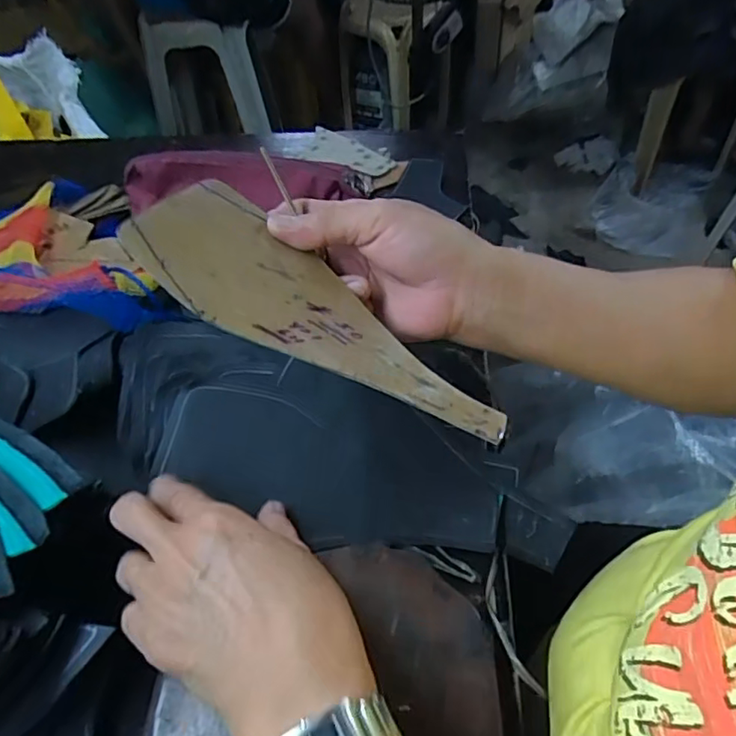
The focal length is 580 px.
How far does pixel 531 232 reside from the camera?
67.41 inches

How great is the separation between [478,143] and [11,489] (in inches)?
72.73

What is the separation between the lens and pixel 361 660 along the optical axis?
9.04 inches

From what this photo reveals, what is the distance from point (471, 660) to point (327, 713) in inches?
4.71

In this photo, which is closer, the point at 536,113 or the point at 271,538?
the point at 271,538

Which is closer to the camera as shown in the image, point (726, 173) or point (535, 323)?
point (535, 323)

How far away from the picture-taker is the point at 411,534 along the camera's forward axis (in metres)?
0.351

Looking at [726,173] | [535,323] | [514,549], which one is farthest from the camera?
[726,173]

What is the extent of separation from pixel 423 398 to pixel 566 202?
1607 mm

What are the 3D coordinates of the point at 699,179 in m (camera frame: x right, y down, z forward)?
(0.933, -0.531, 1.639)

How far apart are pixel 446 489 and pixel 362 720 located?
170 mm

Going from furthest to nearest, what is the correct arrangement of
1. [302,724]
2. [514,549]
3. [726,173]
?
[726,173] → [514,549] → [302,724]

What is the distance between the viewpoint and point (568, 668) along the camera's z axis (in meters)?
0.326

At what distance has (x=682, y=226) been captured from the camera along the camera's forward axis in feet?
5.286

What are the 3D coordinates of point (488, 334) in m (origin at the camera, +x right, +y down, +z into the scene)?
(0.066, -0.018, 0.320)

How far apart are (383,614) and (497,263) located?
0.652ft

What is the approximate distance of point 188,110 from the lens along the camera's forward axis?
6.193ft

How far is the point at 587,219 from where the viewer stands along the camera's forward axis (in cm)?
167.2

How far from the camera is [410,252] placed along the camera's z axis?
301 millimetres

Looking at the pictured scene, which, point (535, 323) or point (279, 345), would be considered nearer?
point (279, 345)

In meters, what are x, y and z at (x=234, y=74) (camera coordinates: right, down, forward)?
(-0.385, -0.847, 1.681)

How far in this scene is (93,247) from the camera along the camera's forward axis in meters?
0.525

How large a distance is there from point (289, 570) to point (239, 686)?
0.048 meters
